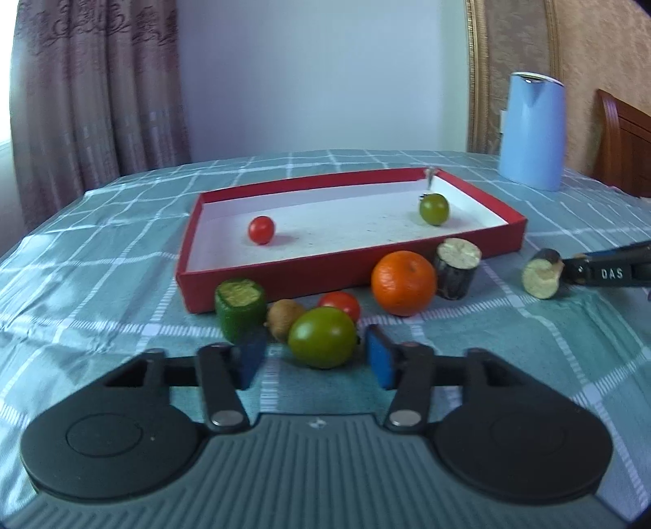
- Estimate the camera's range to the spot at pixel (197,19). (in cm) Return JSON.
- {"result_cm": 97.9}
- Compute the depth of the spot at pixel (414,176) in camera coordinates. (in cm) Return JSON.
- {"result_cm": 40.8}
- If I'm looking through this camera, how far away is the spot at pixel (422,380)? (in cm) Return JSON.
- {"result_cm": 7.7}
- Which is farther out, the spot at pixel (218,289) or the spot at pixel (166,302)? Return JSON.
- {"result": "spot at pixel (166,302)"}
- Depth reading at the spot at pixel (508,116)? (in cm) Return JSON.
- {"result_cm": 49.1}
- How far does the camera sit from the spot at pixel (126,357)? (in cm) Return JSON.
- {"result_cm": 15.9}
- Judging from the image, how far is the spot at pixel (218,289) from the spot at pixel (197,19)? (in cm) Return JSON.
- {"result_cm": 144.0}
